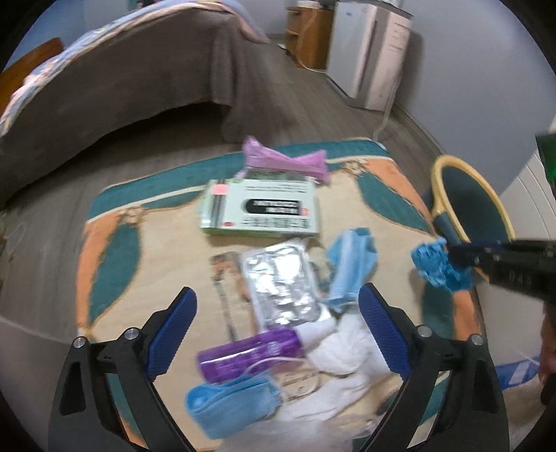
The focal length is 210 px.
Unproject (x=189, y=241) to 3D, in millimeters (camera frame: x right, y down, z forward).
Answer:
(-103, 14, 232)

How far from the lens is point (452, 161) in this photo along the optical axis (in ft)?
0.975

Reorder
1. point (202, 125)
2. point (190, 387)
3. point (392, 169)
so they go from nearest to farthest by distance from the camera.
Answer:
point (190, 387), point (392, 169), point (202, 125)

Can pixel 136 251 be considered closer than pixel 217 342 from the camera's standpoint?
No

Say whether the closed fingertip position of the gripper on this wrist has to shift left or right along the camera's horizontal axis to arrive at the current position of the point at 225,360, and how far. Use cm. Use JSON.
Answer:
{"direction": "left", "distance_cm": 4.2}

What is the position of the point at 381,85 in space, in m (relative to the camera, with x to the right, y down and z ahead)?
(0.501, -0.703, 0.776)

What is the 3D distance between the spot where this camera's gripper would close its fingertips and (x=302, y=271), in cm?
8.6

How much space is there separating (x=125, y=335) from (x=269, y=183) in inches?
8.70

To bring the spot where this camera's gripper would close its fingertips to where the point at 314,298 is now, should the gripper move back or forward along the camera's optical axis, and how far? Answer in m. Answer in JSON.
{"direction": "forward", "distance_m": 0.069}

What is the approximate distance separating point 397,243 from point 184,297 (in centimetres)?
24.1

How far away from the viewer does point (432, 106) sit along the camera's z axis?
64.2 centimetres

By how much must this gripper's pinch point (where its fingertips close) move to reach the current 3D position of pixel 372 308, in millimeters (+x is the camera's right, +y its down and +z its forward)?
(46, 3, -38)

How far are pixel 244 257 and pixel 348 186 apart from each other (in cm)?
16.9

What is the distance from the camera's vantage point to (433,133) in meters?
0.694

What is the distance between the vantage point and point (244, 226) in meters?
0.224

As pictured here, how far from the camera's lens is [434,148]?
2.312ft

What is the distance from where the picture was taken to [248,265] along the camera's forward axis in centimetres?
22.0

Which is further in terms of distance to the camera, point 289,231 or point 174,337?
point 289,231

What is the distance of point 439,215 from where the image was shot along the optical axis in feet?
0.767

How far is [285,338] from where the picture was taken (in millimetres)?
163

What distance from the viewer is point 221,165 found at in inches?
11.06

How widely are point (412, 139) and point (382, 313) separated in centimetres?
103.4

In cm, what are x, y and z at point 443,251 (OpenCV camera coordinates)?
(16.3, 2.2, 16.3)

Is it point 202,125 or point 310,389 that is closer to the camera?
point 310,389

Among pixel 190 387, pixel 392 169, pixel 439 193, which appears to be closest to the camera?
pixel 190 387

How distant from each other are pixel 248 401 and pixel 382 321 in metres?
0.134

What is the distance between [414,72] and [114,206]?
1211 millimetres
